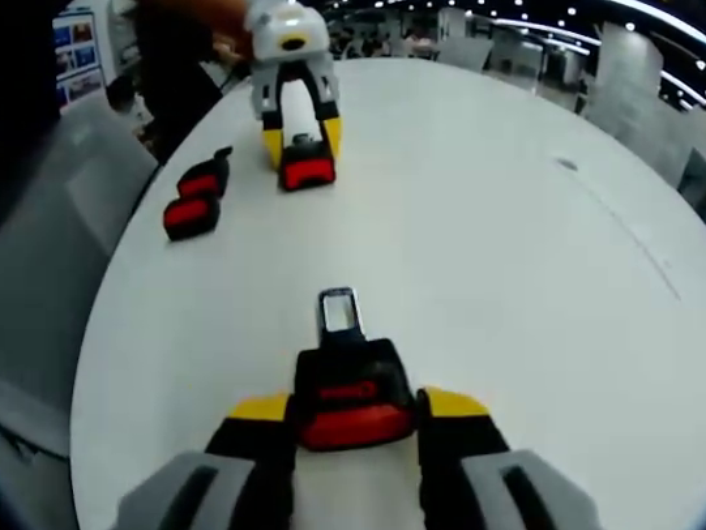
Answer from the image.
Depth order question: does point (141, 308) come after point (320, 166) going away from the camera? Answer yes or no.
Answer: no
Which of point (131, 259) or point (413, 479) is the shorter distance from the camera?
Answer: point (413, 479)
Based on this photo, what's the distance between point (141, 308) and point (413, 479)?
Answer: about 0.216 m
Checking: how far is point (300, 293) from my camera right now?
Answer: about 0.173 m
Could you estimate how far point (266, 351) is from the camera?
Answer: about 0.146 m
